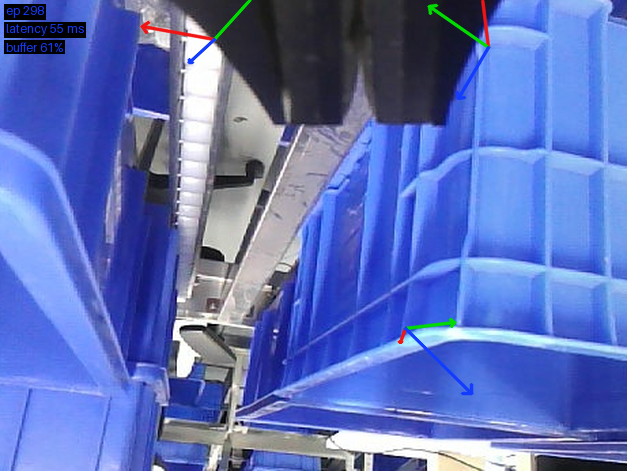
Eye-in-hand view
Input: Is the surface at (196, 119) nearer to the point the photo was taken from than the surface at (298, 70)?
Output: no
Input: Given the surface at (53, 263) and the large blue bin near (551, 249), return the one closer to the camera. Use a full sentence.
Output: Of the surface at (53, 263) and the large blue bin near (551, 249), nearest the camera position is the surface at (53, 263).
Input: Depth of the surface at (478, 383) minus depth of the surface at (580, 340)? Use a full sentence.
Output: The surface at (478, 383) is farther from the camera than the surface at (580, 340) by 41.4 centimeters.
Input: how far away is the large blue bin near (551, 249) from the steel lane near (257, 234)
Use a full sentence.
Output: Between the steel lane near (257, 234) and the large blue bin near (551, 249), the distance is 38.7 centimeters.
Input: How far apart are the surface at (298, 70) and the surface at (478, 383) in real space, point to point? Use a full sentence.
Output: The surface at (478, 383) lies at a distance from the surface at (298, 70) of about 59.5 centimeters.
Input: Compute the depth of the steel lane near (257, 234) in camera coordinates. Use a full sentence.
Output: In camera coordinates, the steel lane near (257, 234) has a depth of 60.7 centimeters.
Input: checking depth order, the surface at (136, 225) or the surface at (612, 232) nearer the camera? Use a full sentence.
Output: Looking at the surface at (136, 225) and the surface at (612, 232), what sits nearer the lens is the surface at (612, 232).
